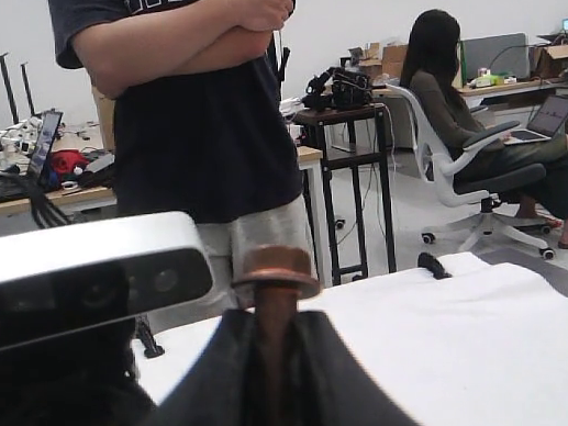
[INFO] Distance (the rusty bolt at [277, 276], the point at [3, 55]) (centimetres): 411.2
[INFO] Distance (the point at [253, 261], the point at [415, 2]) (centimetres): 484.9
[INFO] Distance (the point at [57, 298], the point at [543, 331]) (centimetres): 57.6
[INFO] Distance (the point at [187, 32], the point at [164, 85]) (centimetres): 14.7
[INFO] camera depth of the point at [57, 298] (centimetres): 15.3
[INFO] the point at [253, 261] depth value (centimetres): 11.4
[INFO] more remote of the point at [543, 331] and the rusty bolt at [277, 276]: point at [543, 331]
[INFO] more remote of the point at [415, 2] and the point at [187, 32]: point at [415, 2]
